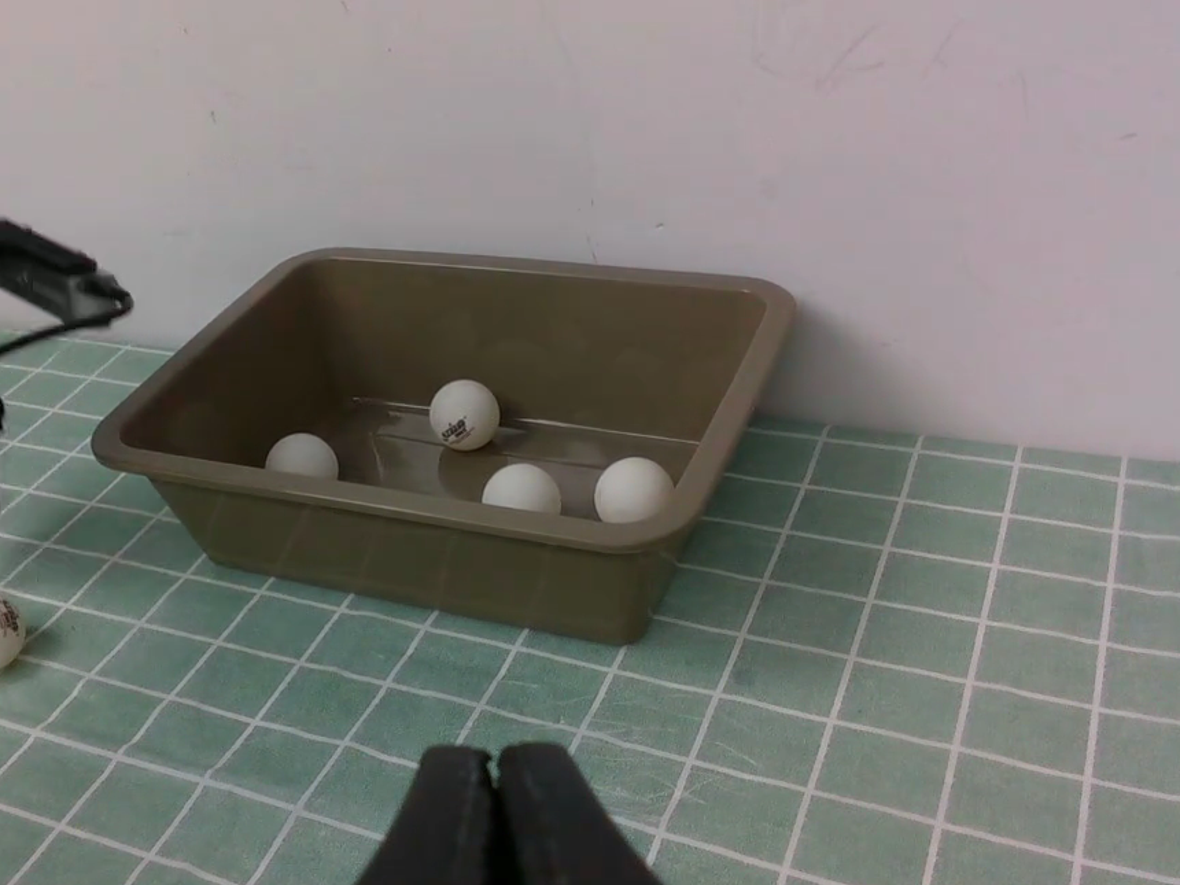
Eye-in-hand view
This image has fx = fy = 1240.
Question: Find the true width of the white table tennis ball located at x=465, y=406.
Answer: about 4.0 cm

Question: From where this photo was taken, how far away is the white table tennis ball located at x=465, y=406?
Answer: about 70.4 cm

